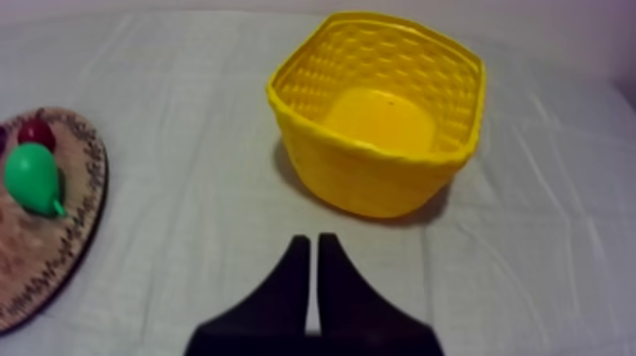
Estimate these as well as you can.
Tell me: pixel x=379, y=165 or pixel x=144, y=235, which is nearer the camera?
Answer: pixel x=379, y=165
nearer the camera? pixel x=66, y=149 or pixel x=489, y=318
Answer: pixel x=489, y=318
Of the two, pixel x=556, y=69 and pixel x=163, y=281, which one is farther back?
Answer: pixel x=556, y=69
Give me the range from the camera to pixel x=48, y=311. Answer in centimetres. Digits only.
Answer: 25
